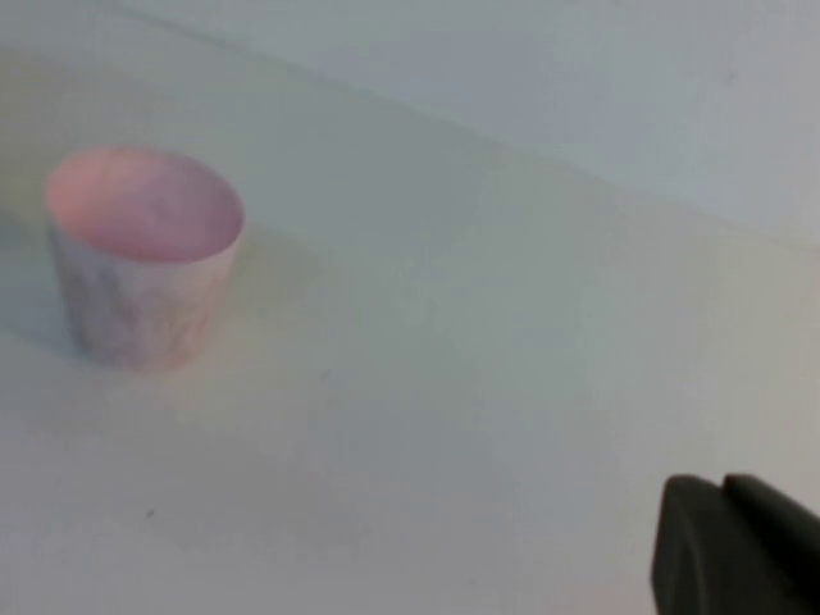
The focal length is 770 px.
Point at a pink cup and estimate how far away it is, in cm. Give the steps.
Location: (146, 223)
Opposite edges: (145, 147), (145, 369)
Span in pixels = 369 - 147 = 222 px
Actual span ~ 9.9 cm
Depth = focal length * actual span / span in pixels = 770 * 9.9 / 222 = 34.3 cm
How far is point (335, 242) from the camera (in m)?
0.47
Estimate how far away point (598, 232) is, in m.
0.58
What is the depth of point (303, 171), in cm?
51.6
